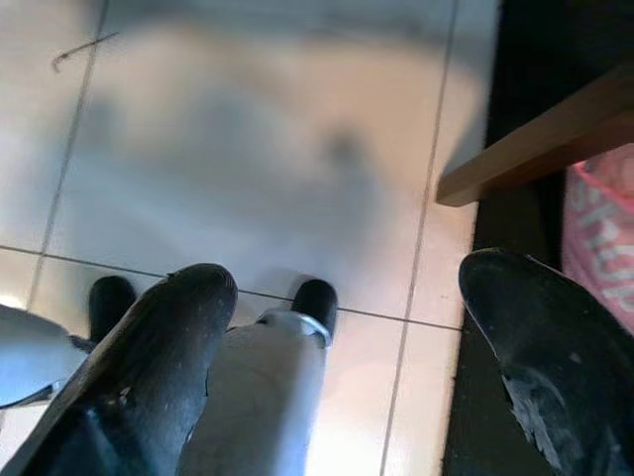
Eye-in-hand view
The estimated depth of the surface at (x=448, y=338) from the camera is 61.1 centimetres.
Looking at the surface at (x=436, y=363) and the wooden table leg at (x=535, y=149), the camera sits closer to the wooden table leg at (x=535, y=149).
From the viewpoint of this photo, the surface at (x=40, y=305) is 58.8 centimetres away.
The camera is separated from the surface at (x=54, y=335) by 38.3 centimetres.
The surface at (x=341, y=333) lies at roughly 61.8 centimetres from the camera.
The depth of the surface at (x=284, y=237) is 60.4 centimetres.
The z-distance from the camera to the surface at (x=448, y=255) is 61.1 centimetres.
